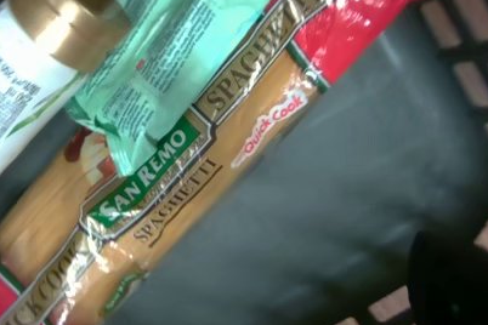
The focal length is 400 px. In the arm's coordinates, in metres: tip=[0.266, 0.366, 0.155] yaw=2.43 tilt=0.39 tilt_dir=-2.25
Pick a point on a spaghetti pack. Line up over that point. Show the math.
Spaghetti pack: at (169, 172)
Spot straight below the gripper: (193, 173)
Error right in the image ≈ -0.011 m
Error up in the image ≈ 0.000 m
Image right, in the arm's axes = (cos(yaw), sin(yaw)) = (cos(2.43), sin(2.43)) = (-0.757, 0.653)
Image up, in the arm's axes = (-sin(yaw), cos(yaw)) = (-0.653, -0.757)
Move = error right × image right + error up × image up = -0.011 × (-0.757, 0.653) + 0.000 × (-0.653, -0.757) = (0.008, -0.007) m
Target = tip + move = (0.266, 0.366) + (0.008, -0.007) = (0.274, 0.359) m
Length of the move = √(0.008² + (-0.007)²) = 0.011 m
Lined up already (within 0.02 m)? 0.011 < 0.02, so yes
